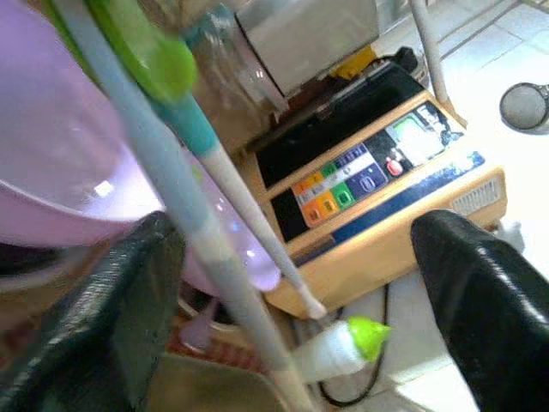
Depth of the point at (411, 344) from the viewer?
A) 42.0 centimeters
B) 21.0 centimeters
A) 42.0 centimeters

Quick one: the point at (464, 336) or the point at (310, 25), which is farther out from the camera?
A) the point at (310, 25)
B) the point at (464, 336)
A) the point at (310, 25)

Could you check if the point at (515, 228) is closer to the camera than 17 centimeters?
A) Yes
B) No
B) No

